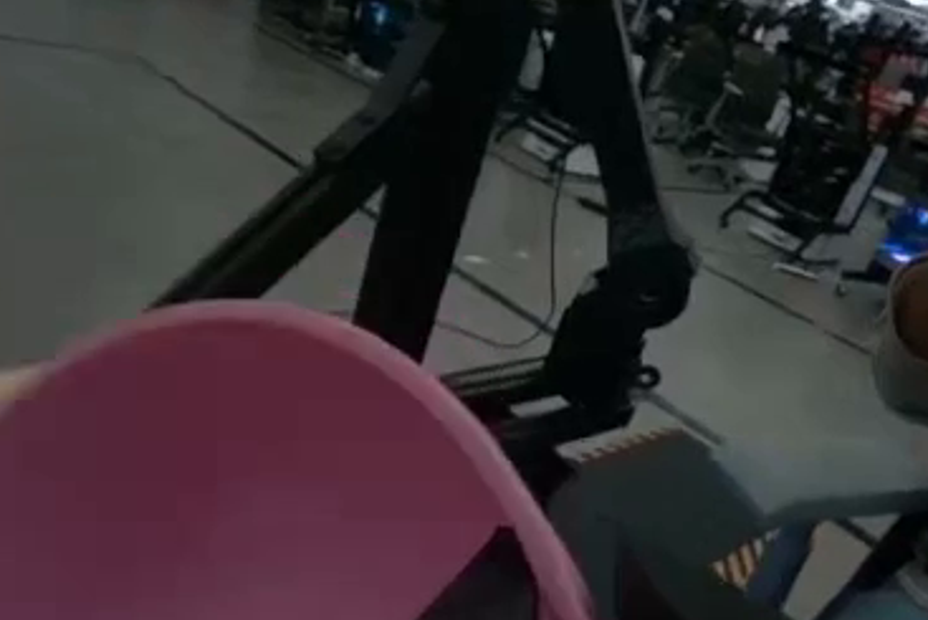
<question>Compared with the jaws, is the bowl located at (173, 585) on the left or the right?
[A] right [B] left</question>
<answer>[B]</answer>
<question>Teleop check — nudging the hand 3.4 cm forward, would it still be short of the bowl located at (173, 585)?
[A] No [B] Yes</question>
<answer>[B]</answer>
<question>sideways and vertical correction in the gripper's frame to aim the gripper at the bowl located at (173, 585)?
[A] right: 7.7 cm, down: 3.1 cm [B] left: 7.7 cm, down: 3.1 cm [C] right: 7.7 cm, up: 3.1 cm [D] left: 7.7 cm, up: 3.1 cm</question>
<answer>[B]</answer>
